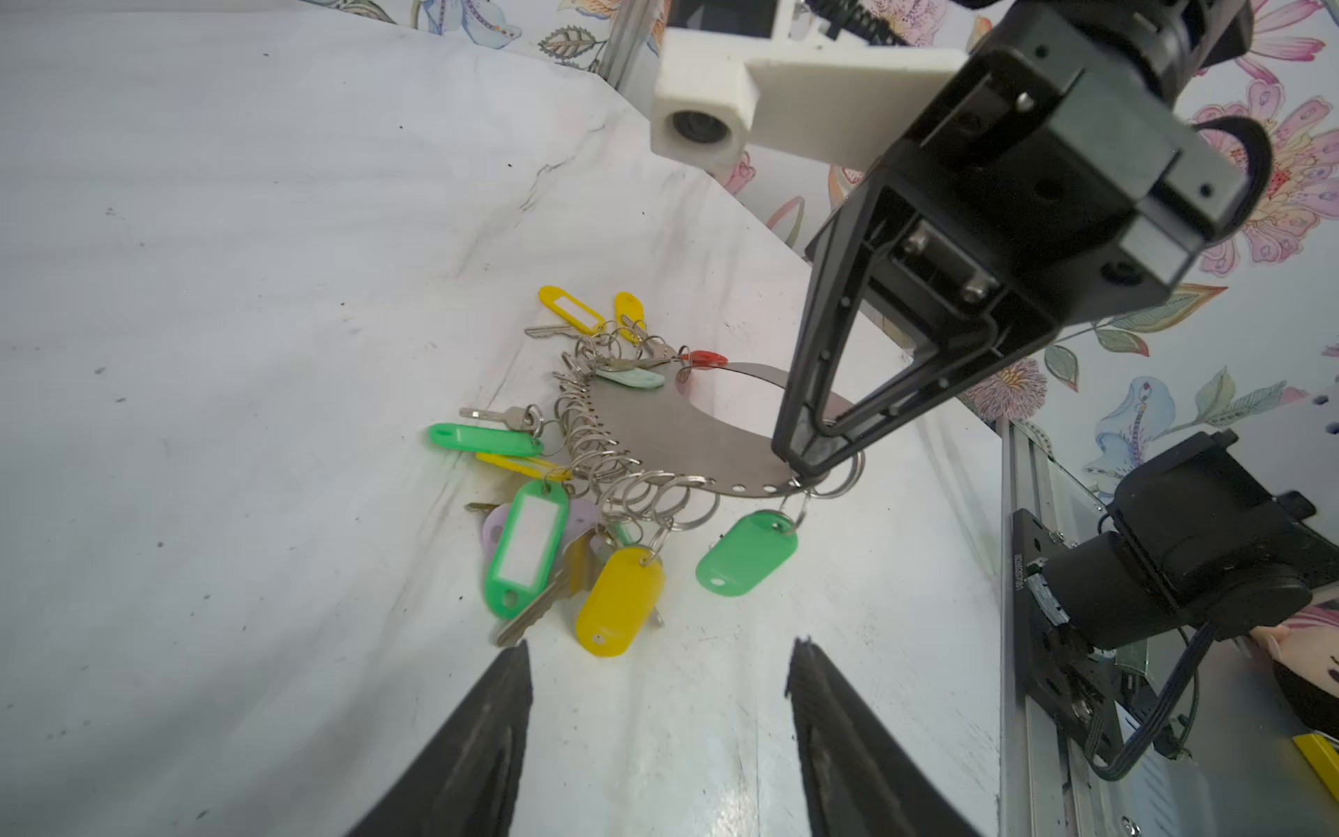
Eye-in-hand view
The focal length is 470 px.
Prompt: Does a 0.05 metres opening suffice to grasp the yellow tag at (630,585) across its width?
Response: yes

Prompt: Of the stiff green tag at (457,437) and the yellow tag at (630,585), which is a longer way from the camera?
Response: The stiff green tag is further.

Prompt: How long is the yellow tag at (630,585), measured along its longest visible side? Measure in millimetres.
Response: Looks like 43 millimetres.

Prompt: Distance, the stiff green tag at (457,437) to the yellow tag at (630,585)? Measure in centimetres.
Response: 9.6 centimetres

